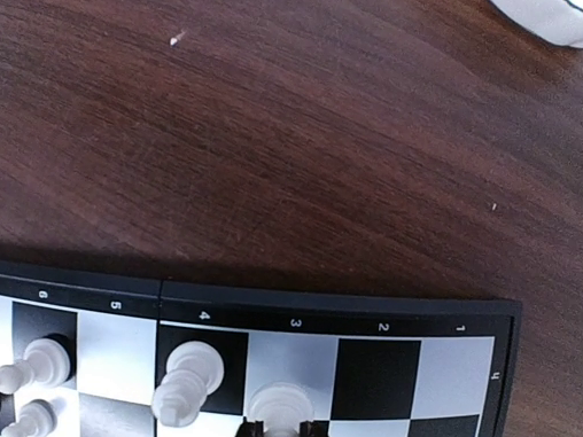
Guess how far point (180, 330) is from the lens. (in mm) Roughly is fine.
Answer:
Its depth is about 128 millimeters.
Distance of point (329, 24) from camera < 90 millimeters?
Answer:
no
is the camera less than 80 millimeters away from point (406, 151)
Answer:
no
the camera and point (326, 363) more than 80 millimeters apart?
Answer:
yes
